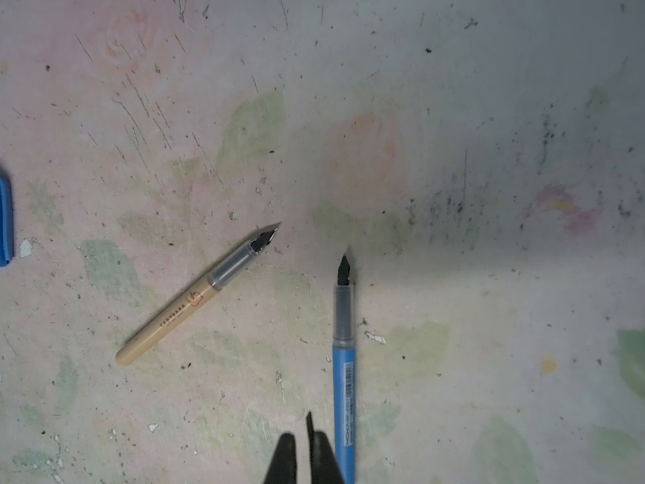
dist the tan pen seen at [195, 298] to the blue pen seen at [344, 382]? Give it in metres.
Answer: Roughly 0.090 m
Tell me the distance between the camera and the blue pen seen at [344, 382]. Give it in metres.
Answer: Roughly 0.162 m
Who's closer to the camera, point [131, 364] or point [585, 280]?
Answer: Point [585, 280]
